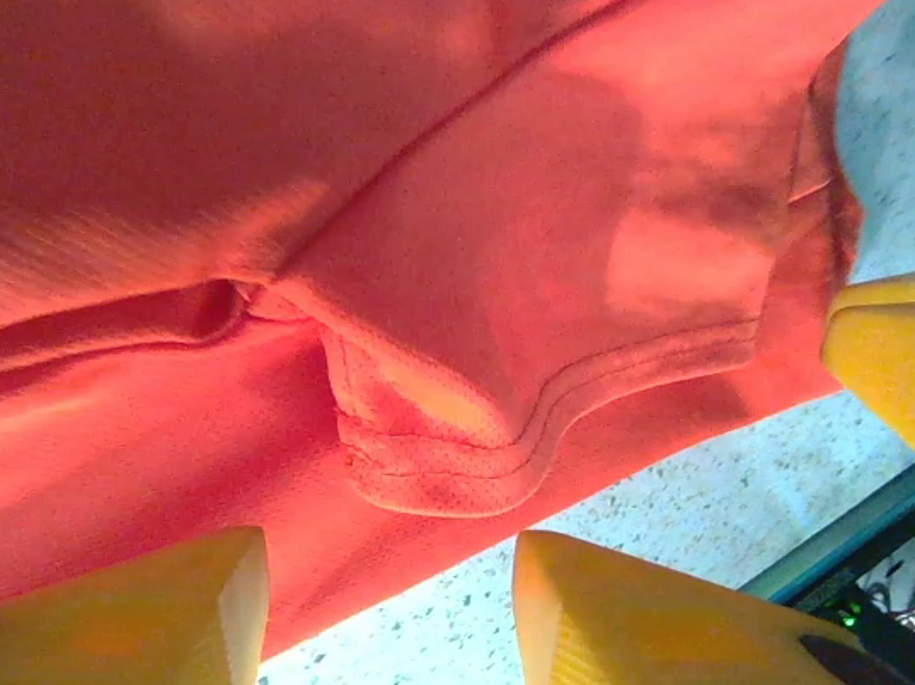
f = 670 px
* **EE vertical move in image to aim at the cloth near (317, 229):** up
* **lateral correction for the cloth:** left
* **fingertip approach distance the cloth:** 36 millimetres
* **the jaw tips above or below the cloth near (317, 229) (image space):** below
